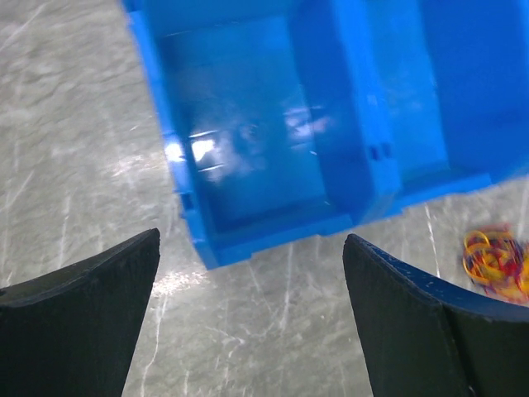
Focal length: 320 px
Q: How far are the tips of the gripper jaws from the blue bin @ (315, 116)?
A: approximately 21.0 centimeters
